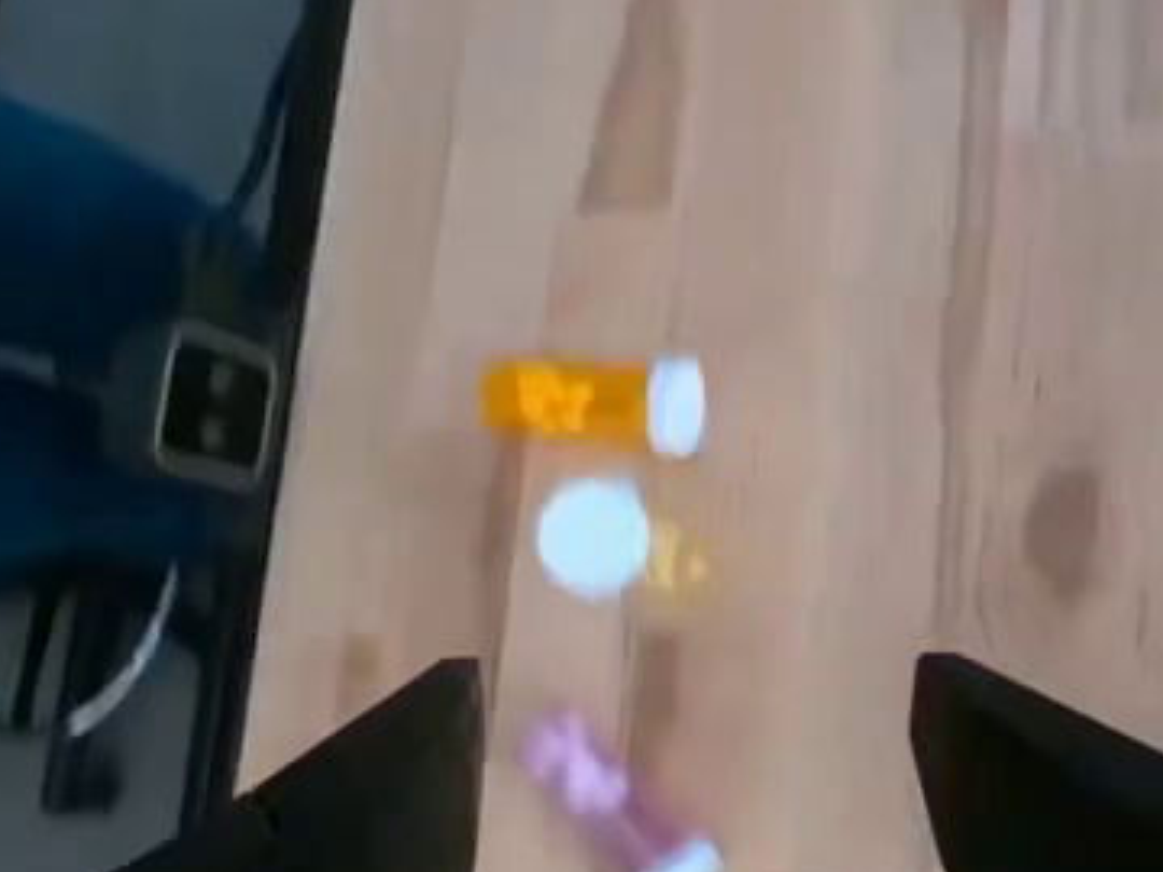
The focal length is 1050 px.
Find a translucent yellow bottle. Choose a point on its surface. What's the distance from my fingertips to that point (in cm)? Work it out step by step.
Where the fingertips would meet: at (717, 695), depth ~ 10.9 cm
Translucent yellow bottle: at (634, 405), depth ~ 29.9 cm
Forward = object depth - fingertip depth = 29.9 - 10.9 = 19.0 cm
Right of the fingertips ~ -0.5 cm
Down from the fingertips ~ -5.0 cm
Distance = sqrt(forward**2 + right**2 + down**2) = sqrt(19.0**2 + (-0.5)**2 + (-5.0)**2) = 19.7 cm
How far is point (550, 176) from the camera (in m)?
0.332
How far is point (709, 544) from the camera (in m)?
0.295
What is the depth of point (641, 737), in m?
0.295
